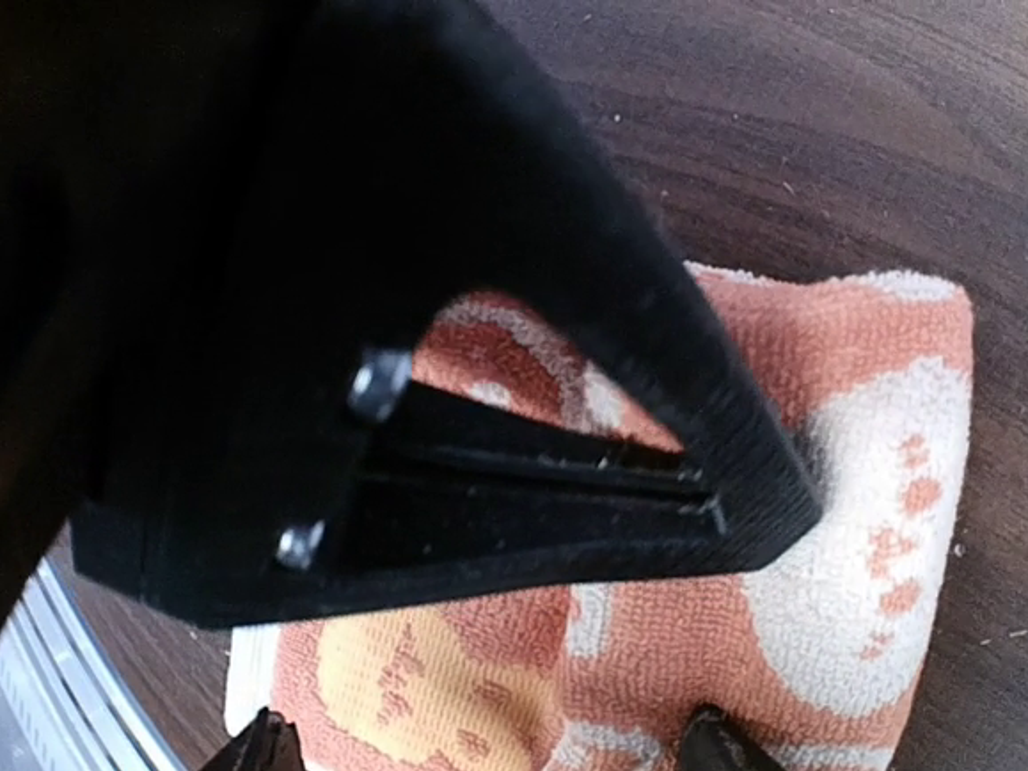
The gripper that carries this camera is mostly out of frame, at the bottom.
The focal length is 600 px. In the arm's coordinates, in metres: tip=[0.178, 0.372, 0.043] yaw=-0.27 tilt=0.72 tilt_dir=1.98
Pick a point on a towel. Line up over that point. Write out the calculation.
Towel: at (514, 720)
Where the gripper would land: (524, 718)
Gap right in the picture ≈ -0.002 m
Gap up in the picture ≈ -0.001 m
Picture right, in the arm's axes = (cos(yaw), sin(yaw)) = (cos(-0.27), sin(-0.27)) = (0.964, -0.267)
Picture up, in the arm's axes = (-sin(yaw), cos(yaw)) = (0.267, 0.964)
Move = gap right · picture right + gap up · picture up = -0.002 · (0.964, -0.267) + (-0.001) · (0.267, 0.964) = (-0.002, 0.000) m
New position = tip + move = (0.178, 0.372) + (-0.002, 0.000) = (0.176, 0.372) m
Length of the move = √((-0.002)² + 0.000²) = 0.002 m
Lined up before moving (within 0.02 m)? 0.002 < 0.02, so yes
